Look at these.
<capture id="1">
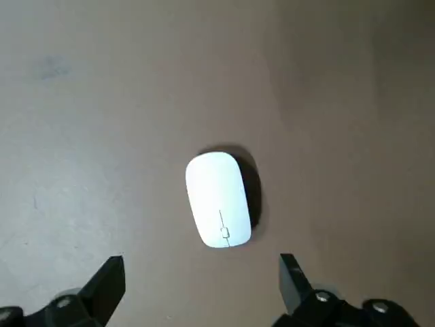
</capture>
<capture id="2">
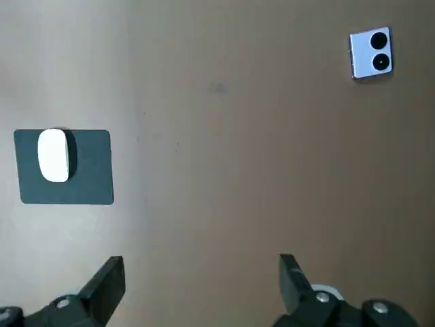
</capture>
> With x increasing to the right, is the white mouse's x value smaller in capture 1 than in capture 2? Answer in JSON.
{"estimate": "no"}
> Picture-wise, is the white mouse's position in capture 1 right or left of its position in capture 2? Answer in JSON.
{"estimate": "right"}
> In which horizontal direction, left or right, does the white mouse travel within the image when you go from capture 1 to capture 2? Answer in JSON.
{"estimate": "left"}
